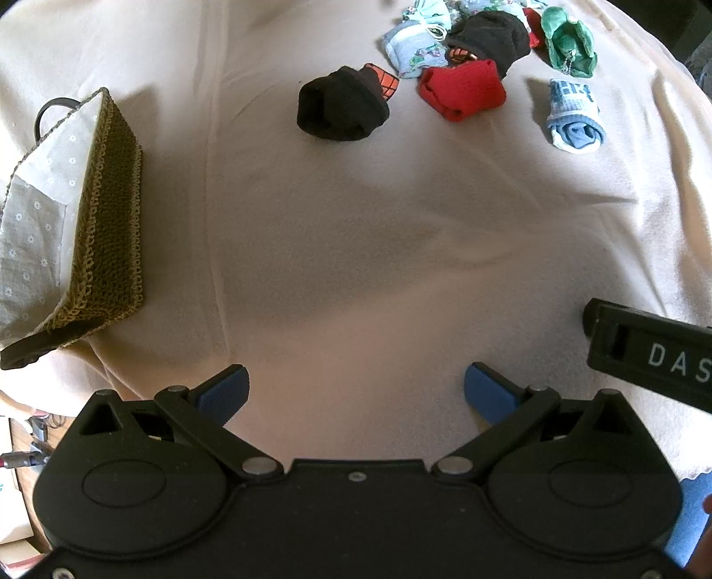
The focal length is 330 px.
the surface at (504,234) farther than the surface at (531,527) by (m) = 0.16
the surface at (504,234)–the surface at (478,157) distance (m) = 0.06
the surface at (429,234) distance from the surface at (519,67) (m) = 0.21
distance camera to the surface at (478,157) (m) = 0.21
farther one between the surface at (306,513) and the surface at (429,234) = surface at (429,234)
